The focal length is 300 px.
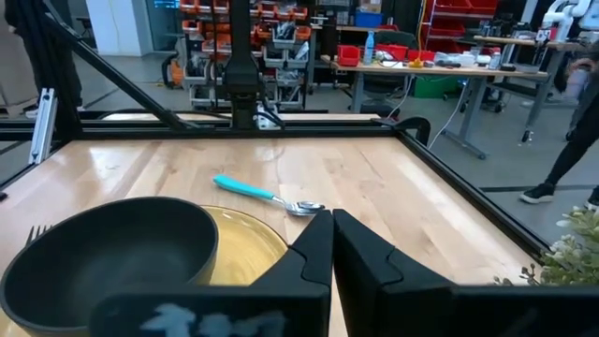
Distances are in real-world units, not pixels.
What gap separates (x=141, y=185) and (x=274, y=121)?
323 millimetres

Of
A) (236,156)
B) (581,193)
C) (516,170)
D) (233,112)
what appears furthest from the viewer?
(516,170)

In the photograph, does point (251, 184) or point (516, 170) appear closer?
point (251, 184)

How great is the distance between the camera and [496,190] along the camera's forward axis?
216.9cm

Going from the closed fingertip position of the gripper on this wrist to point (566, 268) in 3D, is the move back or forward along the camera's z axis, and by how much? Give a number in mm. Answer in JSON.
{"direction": "forward", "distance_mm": 59}

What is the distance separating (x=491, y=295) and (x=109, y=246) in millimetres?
331

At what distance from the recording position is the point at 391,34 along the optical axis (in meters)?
2.705

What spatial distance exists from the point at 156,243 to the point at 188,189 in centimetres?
18.2

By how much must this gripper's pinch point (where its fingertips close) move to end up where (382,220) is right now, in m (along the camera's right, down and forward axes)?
(0.106, 0.054, 0.326)

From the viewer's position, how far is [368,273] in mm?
63

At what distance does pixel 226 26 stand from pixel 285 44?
441 mm

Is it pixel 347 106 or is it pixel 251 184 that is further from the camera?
pixel 347 106

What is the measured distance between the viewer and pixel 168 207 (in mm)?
308

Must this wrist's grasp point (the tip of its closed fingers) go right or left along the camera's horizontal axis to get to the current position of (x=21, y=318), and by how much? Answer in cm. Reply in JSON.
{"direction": "left", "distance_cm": 19.7}

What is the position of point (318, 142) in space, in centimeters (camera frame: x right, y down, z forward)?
(3.8, -6.1, 67.7)

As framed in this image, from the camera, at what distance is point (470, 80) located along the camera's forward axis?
9.451 ft

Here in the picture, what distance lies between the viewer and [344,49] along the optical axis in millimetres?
2250

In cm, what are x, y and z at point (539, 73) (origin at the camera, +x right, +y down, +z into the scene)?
(203.7, -82.8, 256.1)

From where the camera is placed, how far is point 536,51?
3109 mm

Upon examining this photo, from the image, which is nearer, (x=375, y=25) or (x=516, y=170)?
(x=516, y=170)

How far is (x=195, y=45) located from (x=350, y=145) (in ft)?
6.408

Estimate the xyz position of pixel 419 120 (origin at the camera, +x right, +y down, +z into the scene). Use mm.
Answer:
(286, -121, 730)

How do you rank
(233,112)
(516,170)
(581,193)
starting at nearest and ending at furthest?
1. (233,112)
2. (581,193)
3. (516,170)

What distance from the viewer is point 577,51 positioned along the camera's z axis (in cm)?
298.1

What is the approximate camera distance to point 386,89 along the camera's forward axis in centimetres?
305.5

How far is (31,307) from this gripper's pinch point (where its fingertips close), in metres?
0.244

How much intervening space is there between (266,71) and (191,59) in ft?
1.830
